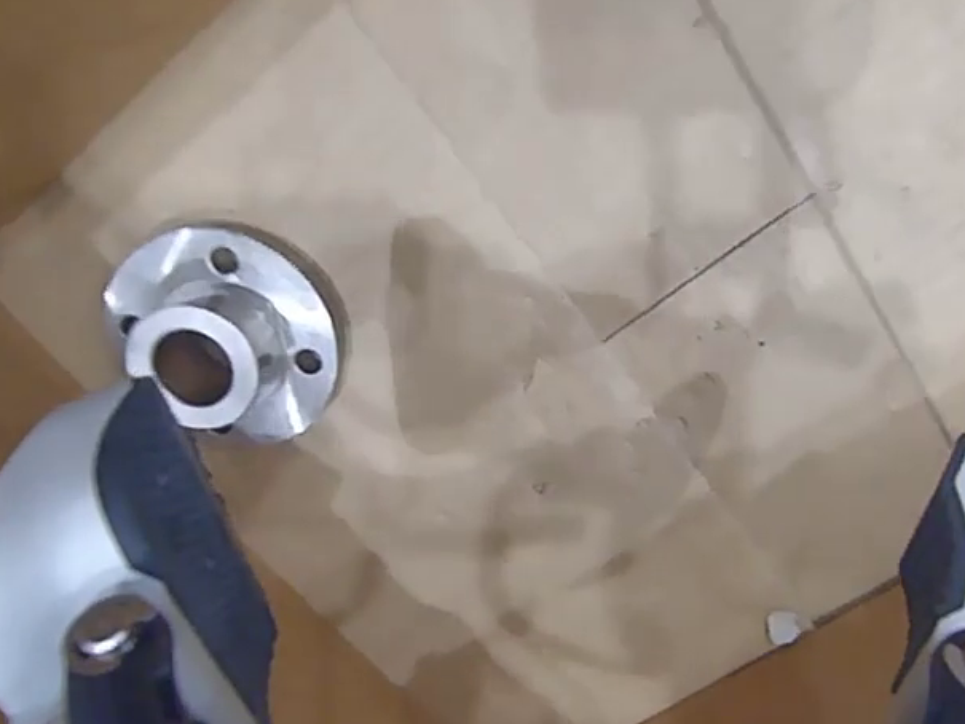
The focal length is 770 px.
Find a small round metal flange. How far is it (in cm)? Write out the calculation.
Position in the image: (235, 324)
Edges: (144, 243), (319, 413)
Size in pixels = sqrt((319 - 144)^2 + (413 - 243)^2) = 244 px
Real size ≈ 5.8 cm
Depth = focal length * real size / size in pixels = 770 * 5.8 / 244 = 18.3 cm
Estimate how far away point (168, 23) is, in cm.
15.5
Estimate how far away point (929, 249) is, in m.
0.19
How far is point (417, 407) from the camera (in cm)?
20.3
